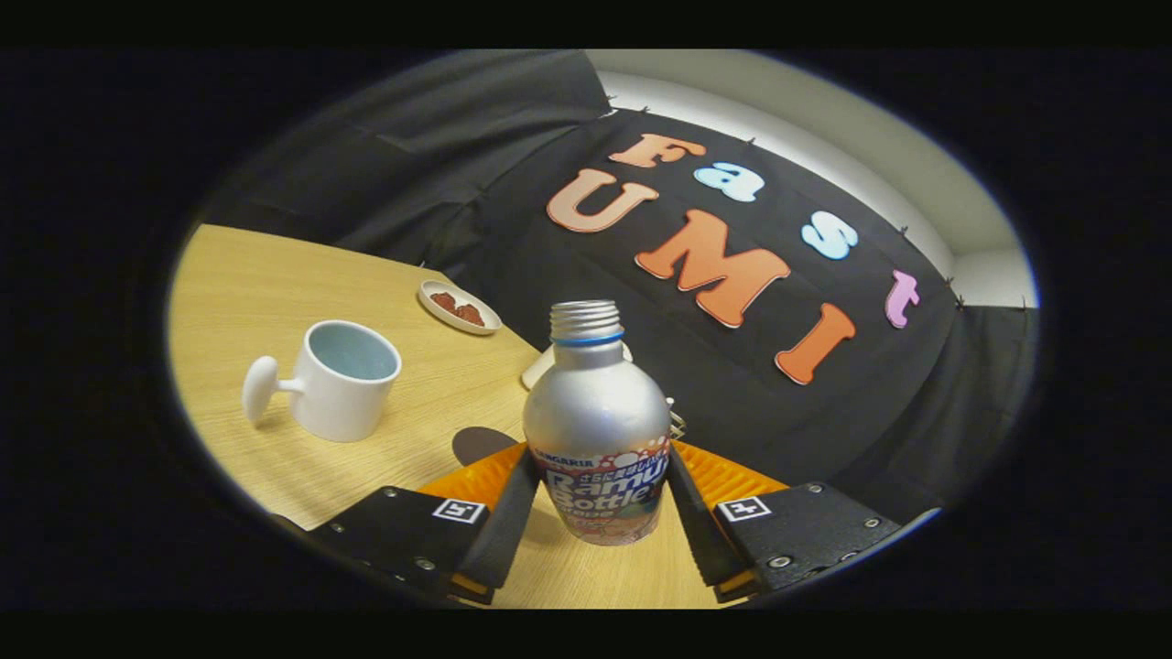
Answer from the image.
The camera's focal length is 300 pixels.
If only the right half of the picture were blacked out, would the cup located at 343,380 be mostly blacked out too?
no
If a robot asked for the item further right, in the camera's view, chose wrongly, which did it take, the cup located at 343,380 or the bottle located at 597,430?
the cup
